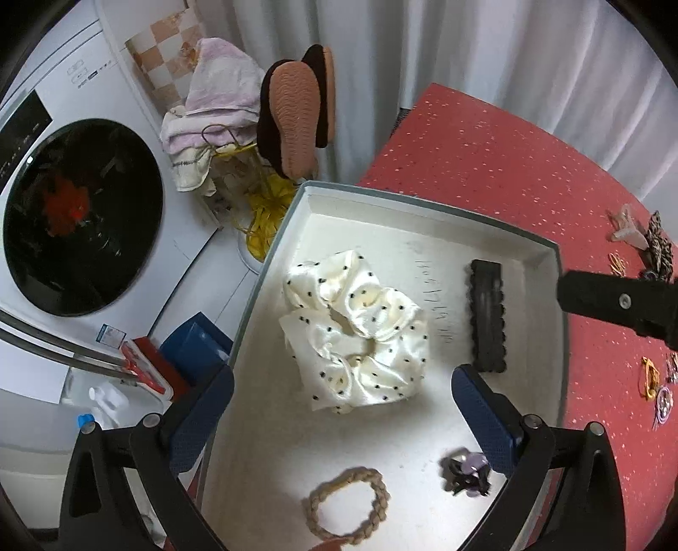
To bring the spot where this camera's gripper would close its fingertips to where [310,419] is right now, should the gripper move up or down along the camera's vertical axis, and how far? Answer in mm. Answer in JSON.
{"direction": "down", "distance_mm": 46}

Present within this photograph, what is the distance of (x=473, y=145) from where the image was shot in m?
0.25

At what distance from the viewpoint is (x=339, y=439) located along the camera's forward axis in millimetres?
144

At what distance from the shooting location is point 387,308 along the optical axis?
0.15m

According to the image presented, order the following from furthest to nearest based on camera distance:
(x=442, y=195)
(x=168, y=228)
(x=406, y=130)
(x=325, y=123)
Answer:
(x=168, y=228)
(x=325, y=123)
(x=406, y=130)
(x=442, y=195)

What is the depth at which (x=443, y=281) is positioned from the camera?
0.596ft

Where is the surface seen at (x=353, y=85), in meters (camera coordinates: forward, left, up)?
(0.482, -0.028, 0.483)

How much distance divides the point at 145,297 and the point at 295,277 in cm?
80.0

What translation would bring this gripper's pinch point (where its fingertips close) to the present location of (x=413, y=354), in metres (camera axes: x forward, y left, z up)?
(0.026, -0.045, -0.005)

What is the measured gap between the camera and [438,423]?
0.14 metres

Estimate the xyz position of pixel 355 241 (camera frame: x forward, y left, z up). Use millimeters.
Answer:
(199, -10, 38)

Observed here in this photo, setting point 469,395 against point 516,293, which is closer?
point 469,395

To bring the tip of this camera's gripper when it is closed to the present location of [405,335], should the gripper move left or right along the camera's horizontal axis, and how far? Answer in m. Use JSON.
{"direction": "right", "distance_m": 0.040}

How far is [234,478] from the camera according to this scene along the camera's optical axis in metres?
0.13

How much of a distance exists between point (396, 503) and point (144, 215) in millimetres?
786

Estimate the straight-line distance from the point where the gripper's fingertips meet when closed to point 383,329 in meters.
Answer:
0.03

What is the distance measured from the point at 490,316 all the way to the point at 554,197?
20.6cm

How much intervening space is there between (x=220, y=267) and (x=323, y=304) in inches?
32.54

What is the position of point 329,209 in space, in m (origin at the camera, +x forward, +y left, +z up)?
(0.202, 0.009, 0.065)

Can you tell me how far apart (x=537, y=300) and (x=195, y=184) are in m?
0.55

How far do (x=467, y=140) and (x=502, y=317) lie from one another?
22.9cm

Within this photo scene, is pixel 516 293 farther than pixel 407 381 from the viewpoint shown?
Yes

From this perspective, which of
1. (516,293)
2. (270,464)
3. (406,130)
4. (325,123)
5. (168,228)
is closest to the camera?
(270,464)

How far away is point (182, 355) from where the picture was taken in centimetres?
71.4

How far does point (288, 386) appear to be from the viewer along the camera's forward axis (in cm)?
15.9

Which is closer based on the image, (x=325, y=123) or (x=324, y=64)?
(x=324, y=64)

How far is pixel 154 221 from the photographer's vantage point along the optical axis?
58.6 centimetres
